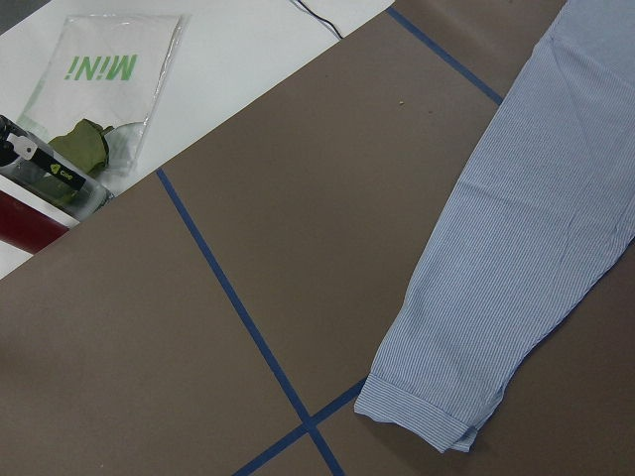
How far away from the viewer does the surface at (x=424, y=272) sit, in metres?
Answer:
0.501m.
The surface at (x=514, y=16) and the surface at (x=397, y=168): distance, in metres?
Answer:
0.267m.
Please report the distance between the lens and the surface at (x=71, y=416). Answer in metres.
Answer:
0.535m.
What's the distance to the surface at (x=7, y=324) from the camera position, in metres?
Answer:
0.604m.
What distance is the surface at (x=514, y=16) from the camera at, in metres?
Answer:
0.606m.
The surface at (x=372, y=25) and the surface at (x=141, y=119): which is further from the camera?
Answer:
The surface at (x=141, y=119).
For the log: distance between the surface at (x=372, y=25) and the surface at (x=7, y=324), in metres?
Answer:
0.642m.
Let me know the depth of the surface at (x=397, y=168). Answer in metres.
Answer:
0.563m.
